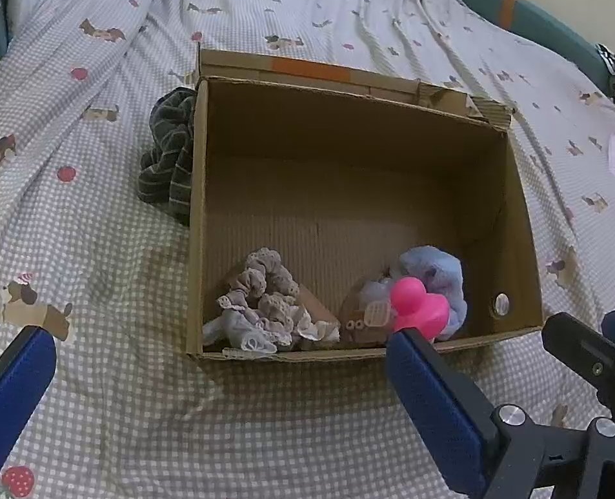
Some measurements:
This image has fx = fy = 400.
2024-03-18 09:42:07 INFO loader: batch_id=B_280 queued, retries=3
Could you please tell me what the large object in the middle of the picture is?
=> It is an open cardboard box.
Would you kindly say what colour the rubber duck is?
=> The rubber duck is bright pink.
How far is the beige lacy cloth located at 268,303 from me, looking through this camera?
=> 288 millimetres
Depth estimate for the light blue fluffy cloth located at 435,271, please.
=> 322 millimetres
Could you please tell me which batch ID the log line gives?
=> B_280
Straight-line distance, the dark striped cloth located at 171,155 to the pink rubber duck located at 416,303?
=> 248 millimetres
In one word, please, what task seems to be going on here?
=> Sorting
